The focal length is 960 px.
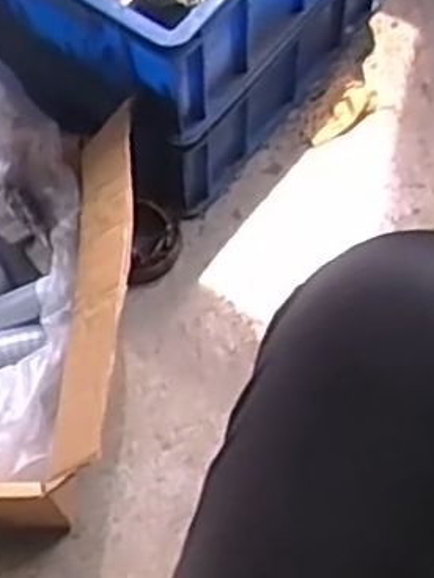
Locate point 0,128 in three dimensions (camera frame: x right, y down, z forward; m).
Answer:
(-0.205, -0.153, 0.913)

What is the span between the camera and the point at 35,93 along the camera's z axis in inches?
38.48

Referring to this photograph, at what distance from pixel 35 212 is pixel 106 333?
0.797 ft

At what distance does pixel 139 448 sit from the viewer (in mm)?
910

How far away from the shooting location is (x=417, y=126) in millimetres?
1079

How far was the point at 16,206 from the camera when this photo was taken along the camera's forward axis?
3.003ft

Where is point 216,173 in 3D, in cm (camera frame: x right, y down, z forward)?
(-0.1, -12.0, 100.5)

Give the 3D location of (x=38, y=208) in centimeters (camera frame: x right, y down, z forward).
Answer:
(-17.9, -8.1, 96.1)

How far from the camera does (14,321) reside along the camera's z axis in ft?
3.004

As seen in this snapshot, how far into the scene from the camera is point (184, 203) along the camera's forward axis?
1.003 meters

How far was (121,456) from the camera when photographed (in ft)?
2.977

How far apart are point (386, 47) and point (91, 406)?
24.34 inches

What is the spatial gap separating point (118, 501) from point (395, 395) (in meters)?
0.525

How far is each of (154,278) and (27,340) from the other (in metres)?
0.150

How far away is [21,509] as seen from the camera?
81.1 cm

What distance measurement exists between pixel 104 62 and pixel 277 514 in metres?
0.573

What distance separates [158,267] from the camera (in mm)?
977
